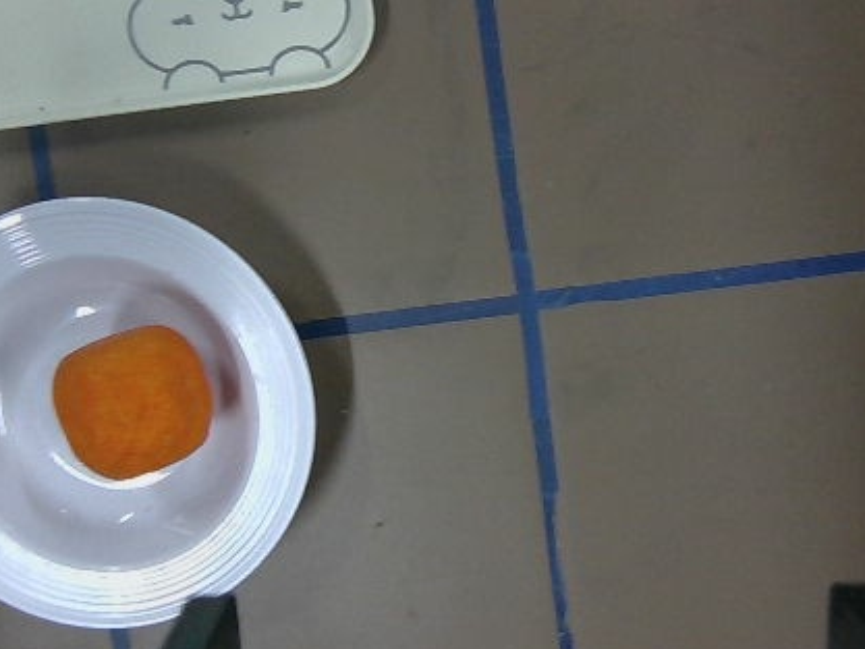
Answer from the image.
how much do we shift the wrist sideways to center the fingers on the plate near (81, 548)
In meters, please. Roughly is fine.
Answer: Left 0.21 m
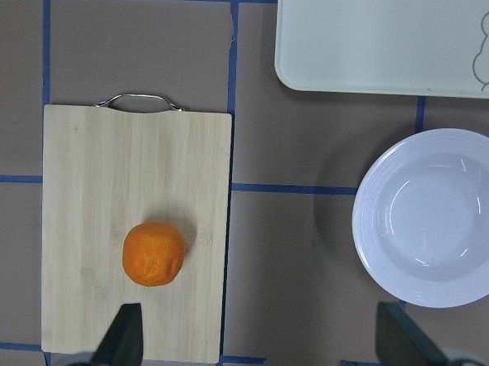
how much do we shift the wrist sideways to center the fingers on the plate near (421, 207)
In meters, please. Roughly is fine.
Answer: Right 0.24 m
